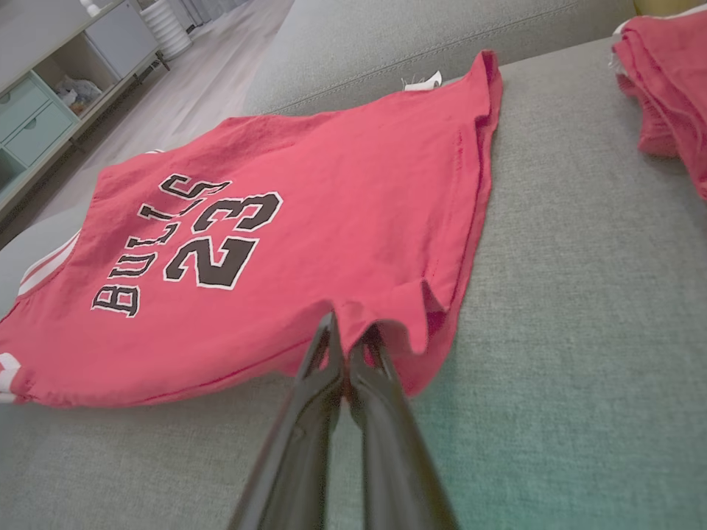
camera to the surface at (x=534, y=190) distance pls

About 19.4 centimeters

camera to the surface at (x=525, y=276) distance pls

About 16.4 centimeters

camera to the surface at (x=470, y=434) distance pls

About 13.2 centimeters

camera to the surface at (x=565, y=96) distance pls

About 24.1 centimeters

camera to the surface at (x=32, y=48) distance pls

About 212.2 centimeters

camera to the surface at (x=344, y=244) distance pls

About 20.8 centimeters

